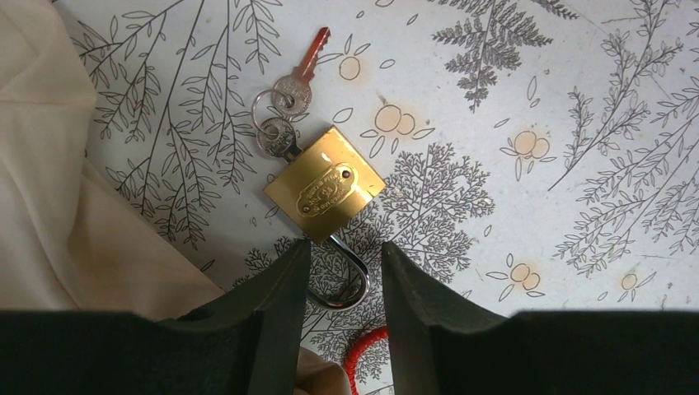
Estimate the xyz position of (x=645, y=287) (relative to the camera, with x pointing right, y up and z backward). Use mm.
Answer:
(147, -43, -175)

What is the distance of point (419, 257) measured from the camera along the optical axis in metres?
0.16

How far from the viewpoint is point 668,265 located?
0.17m

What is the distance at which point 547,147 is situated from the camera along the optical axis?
5.91 inches

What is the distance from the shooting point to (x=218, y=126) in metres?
0.13

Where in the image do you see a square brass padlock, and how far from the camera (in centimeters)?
(324, 195), 13.5 centimeters

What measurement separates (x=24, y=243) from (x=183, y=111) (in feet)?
0.21

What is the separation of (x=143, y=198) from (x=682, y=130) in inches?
9.06

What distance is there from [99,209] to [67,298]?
29 mm

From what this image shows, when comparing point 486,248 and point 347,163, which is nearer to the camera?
point 347,163

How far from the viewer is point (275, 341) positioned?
0.08 metres

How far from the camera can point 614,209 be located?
6.35 inches

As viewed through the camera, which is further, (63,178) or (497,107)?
(497,107)

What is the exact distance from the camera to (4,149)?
8.8 centimetres

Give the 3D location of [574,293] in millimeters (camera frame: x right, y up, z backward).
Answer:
(109, -45, -171)

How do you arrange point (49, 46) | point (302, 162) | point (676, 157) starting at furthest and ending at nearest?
point (676, 157)
point (302, 162)
point (49, 46)

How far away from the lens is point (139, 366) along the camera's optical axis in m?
0.03

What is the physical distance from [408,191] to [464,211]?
0.03 metres
